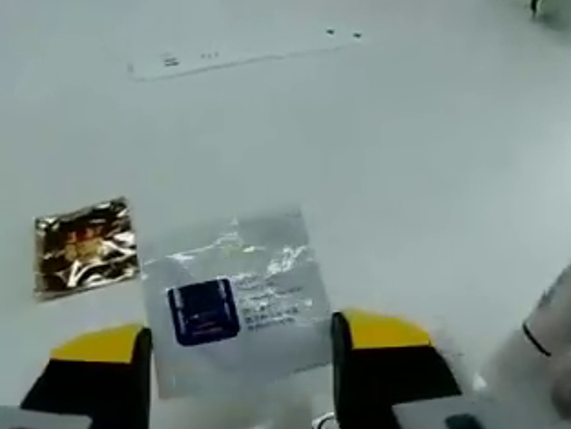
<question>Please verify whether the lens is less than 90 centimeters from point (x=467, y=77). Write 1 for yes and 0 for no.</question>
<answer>1</answer>
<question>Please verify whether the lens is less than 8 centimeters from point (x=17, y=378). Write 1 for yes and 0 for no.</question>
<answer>0</answer>
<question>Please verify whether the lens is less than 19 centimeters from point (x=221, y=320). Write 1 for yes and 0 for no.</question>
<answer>1</answer>
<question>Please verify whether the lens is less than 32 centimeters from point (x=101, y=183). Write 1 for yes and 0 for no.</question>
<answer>1</answer>
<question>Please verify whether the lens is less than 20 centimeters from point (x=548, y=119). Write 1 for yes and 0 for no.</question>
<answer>0</answer>
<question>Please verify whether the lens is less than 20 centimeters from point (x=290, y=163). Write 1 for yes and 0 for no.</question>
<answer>0</answer>
